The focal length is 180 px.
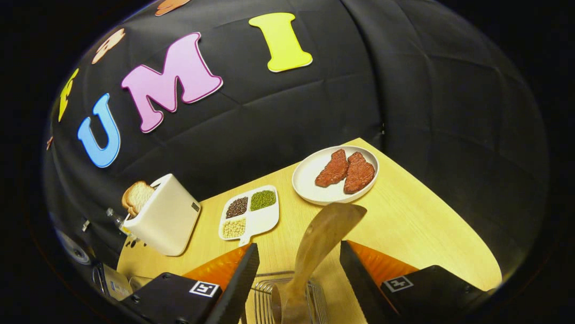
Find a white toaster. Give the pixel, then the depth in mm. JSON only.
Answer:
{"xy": [164, 221], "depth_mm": 309}

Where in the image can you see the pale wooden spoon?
(316,251)

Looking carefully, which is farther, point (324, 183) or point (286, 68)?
point (286, 68)

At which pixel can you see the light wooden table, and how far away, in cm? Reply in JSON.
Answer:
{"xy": [423, 224], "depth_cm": 18.3}

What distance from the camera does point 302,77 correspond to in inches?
20.84

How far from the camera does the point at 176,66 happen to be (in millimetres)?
397

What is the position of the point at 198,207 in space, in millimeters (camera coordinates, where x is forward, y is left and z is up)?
(466, 278, -156)

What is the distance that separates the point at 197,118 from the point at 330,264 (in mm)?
576

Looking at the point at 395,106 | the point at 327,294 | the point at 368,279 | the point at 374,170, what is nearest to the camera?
the point at 368,279

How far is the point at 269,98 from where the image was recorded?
21.01 inches

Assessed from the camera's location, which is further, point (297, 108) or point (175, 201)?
point (297, 108)

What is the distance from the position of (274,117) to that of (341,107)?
262 mm

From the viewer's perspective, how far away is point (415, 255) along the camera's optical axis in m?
0.148

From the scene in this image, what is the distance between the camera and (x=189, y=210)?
415mm

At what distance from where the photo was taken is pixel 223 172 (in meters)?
0.600

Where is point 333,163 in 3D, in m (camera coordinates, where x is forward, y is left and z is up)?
(0.392, -0.108, -0.003)

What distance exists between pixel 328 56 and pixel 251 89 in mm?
317

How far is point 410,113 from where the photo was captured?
1.832 ft

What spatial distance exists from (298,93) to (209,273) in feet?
1.941

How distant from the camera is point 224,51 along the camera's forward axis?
42.6 cm
